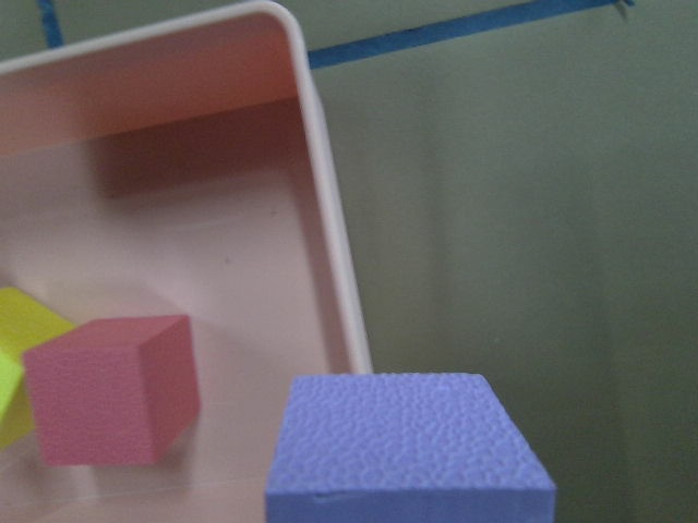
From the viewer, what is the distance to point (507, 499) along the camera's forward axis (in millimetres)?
93

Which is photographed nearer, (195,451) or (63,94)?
(63,94)

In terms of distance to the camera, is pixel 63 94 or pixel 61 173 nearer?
pixel 63 94

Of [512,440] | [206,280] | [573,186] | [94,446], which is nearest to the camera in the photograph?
[512,440]

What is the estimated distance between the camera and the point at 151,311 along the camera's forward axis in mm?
307

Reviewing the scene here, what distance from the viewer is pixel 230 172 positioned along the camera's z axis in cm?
29.2

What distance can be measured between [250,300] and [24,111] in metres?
0.147

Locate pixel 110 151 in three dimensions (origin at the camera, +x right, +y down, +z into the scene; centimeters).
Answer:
(-14.1, -6.4, 29.7)

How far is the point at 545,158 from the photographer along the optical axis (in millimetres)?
275

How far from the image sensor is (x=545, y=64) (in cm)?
26.9

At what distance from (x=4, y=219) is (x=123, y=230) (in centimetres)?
7.7

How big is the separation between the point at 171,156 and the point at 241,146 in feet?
0.138

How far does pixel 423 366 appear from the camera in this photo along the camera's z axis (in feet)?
0.966

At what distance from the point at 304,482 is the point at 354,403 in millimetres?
32

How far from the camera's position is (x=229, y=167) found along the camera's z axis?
0.956 ft

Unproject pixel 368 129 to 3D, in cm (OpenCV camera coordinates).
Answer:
(1.0, -7.3, 28.2)

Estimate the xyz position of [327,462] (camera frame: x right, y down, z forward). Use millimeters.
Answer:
(-5, 41, 103)

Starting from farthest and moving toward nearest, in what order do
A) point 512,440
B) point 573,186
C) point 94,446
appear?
1. point 573,186
2. point 94,446
3. point 512,440

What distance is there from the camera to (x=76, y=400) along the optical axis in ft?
0.819

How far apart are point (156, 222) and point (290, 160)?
89mm

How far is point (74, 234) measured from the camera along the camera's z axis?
0.305 meters

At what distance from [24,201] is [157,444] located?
0.562 ft
